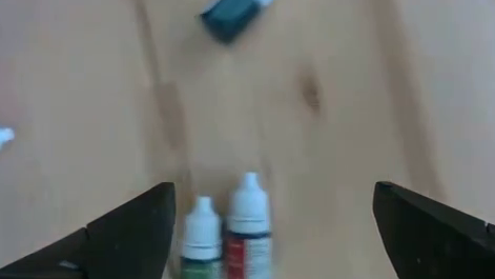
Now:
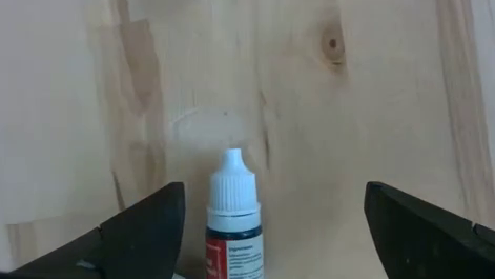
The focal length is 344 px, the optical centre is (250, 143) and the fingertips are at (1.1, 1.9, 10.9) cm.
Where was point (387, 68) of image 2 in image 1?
[354, 107]
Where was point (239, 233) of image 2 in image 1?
[255, 234]
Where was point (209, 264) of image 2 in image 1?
[232, 259]
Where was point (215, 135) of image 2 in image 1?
[230, 161]
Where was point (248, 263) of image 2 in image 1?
[261, 256]
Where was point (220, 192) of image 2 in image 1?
[240, 204]
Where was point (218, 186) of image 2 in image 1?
[238, 200]
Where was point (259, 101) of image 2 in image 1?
[259, 135]
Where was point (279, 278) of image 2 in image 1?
[286, 270]
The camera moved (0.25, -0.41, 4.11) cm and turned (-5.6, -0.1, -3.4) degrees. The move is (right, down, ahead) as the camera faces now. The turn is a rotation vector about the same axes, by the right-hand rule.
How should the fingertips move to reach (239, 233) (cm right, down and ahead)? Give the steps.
In image 1: (255, 234)
Lens distortion: small
Corrected for the turn = (255, 234) rotated by (5.6, 0.1, 3.4) degrees = (251, 199)
Shift in y = 199 − 233 = -34 px
Pixels from centre = 199 − 143 = 56 px
Depth = (focal length × move down − pixels from centre × move ahead) / shift = (344 × (-0.41) − 56 × 4.11) / (-34) = (-141.04 − 230.16) / (-34) = -371.2 / (-34) = 10.9 cm
Right of the camera = (x − centre x) × depth / focal length = (239 − 250) × 10.9 / 344 = -0.3 cm
Down from the camera = (y − centre y) × depth / focal length = (233 − 143) × 10.9 / 344 = 2.9 cm
From the fingertips = (right, down, depth) − fingertips = (-0.3, 2.9, 10.9) − (1.1, 1.9, 10.9) = (-1.4, 1.0, 0.0) cm
Between the fingers? yes
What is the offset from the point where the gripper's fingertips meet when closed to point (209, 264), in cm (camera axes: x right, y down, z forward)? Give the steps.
In image 1: (232, 259)
Lens distortion: small
Corrected for the turn = (232, 259) rotated by (5.6, 0.1, 3.4) degrees = (227, 221)
Shift in y = 221 − 264 = -43 px
Pixels from centre = 221 − 143 = 78 px
Depth = (focal length × move down − pixels from centre × move ahead) / shift = (344 × (-0.41) − 78 × 4.11) / (-43) = (-141.04 − 320.58) / (-43) = -461.62 / (-43) = 10.7 cm
Right of the camera = (x − centre x) × depth / focal length = (209 − 250) × 10.7 / 344 = -1.3 cm
Down from the camera = (y − centre y) × depth / focal length = (264 − 143) × 10.7 / 344 = 3.8 cm
From the fingertips = (right, down, depth) − fingertips = (-1.3, 3.8, 10.7) − (1.1, 1.9, 10.9) = (-2.4, 1.9, -0.2) cm
Between the fingers? maybe
